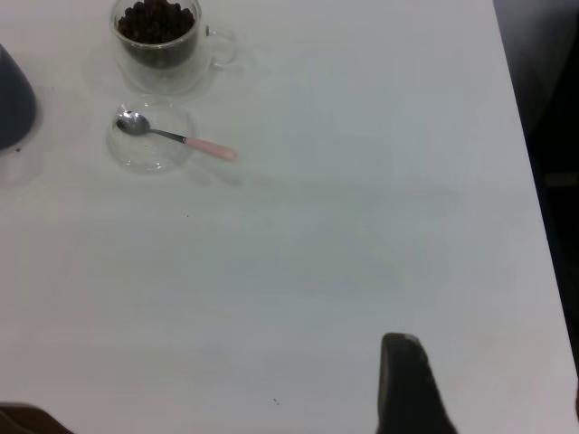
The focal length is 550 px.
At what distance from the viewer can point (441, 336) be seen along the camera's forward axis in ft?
1.540

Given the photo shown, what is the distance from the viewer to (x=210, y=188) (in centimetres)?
52.7

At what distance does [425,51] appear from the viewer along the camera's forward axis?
2.030 feet

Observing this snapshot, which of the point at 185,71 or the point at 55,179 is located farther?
the point at 185,71

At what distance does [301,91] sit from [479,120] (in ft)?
0.615

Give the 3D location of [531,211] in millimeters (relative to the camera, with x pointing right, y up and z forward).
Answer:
(235, 10, 529)

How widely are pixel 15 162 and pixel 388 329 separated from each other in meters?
0.378

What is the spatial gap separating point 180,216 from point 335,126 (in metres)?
0.184

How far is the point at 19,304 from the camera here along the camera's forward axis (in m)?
0.466

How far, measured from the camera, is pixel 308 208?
52.1cm

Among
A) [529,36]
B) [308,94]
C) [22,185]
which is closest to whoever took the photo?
[22,185]

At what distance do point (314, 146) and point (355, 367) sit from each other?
0.730 ft

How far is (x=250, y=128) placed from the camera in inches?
22.07

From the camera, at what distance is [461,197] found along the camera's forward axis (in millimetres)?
533

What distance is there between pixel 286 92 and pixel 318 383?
303 millimetres

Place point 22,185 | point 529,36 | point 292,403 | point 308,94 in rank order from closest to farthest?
point 292,403 → point 22,185 → point 308,94 → point 529,36

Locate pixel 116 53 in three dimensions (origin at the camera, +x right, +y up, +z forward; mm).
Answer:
(-181, 181, 596)

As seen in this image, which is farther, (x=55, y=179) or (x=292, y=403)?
(x=55, y=179)

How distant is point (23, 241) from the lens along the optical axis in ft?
1.613

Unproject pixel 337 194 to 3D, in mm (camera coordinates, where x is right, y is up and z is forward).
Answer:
(51, 26, 529)

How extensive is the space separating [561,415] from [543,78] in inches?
26.74

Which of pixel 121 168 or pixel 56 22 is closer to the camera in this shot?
pixel 121 168

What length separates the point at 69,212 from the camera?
507 mm
